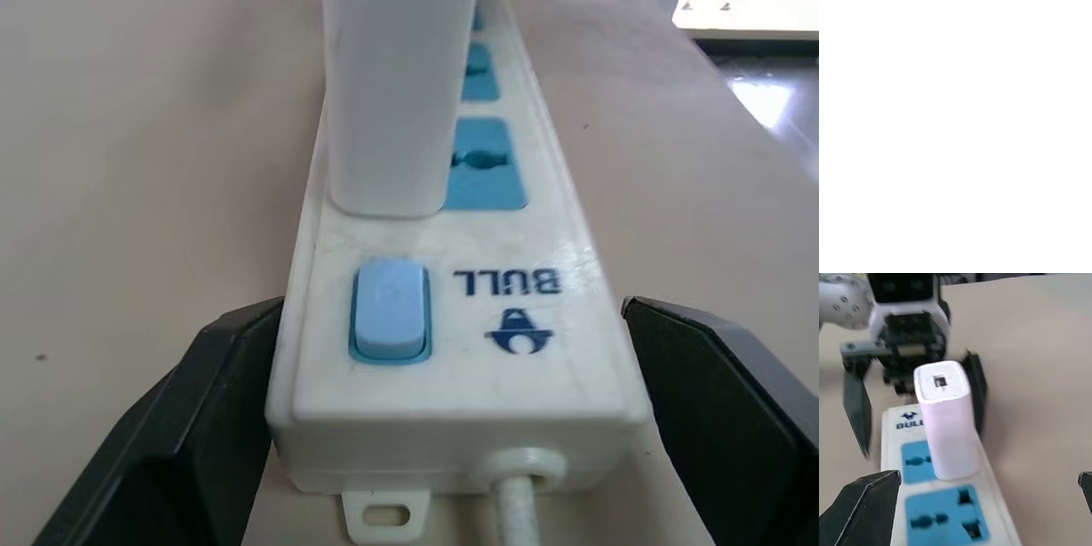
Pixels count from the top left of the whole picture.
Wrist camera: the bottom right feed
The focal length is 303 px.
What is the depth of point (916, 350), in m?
0.21
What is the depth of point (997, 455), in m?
0.22
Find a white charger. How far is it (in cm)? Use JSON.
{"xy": [946, 418], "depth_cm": 14.1}
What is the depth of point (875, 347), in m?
0.21
